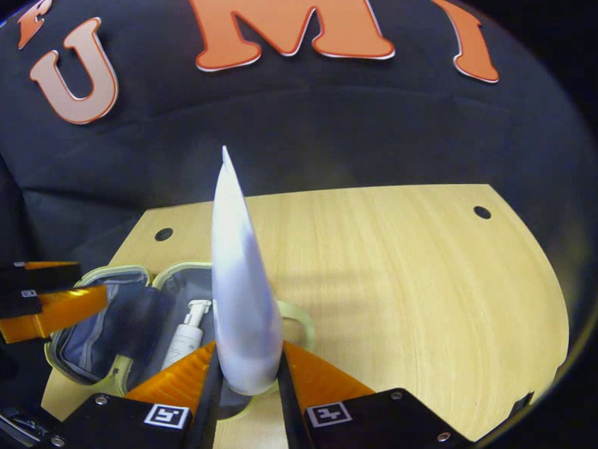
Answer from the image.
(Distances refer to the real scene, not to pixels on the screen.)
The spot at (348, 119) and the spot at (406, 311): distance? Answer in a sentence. The spot at (348, 119) and the spot at (406, 311) sit about 42.6 cm from each other.
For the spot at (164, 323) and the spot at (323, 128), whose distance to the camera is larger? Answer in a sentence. Of the pair the spot at (164, 323) and the spot at (323, 128), the one farther out is the spot at (323, 128).
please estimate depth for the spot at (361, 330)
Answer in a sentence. The spot at (361, 330) sits 35.3 cm from the camera.
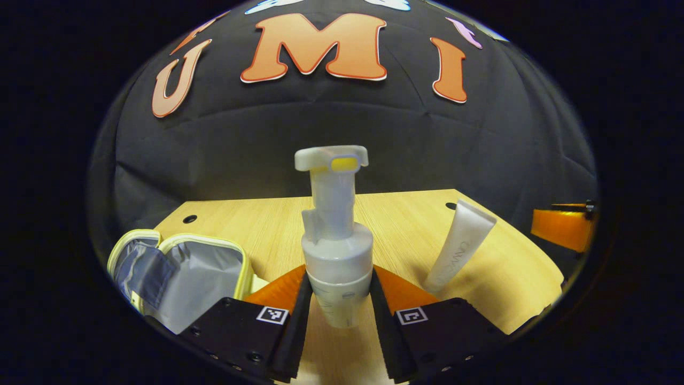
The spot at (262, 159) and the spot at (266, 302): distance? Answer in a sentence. The spot at (262, 159) and the spot at (266, 302) sit about 45.9 cm from each other.
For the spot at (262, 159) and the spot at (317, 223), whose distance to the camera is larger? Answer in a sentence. Of the pair the spot at (262, 159) and the spot at (317, 223), the one farther out is the spot at (262, 159).
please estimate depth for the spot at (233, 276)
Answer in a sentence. The spot at (233, 276) sits 23.3 cm from the camera.
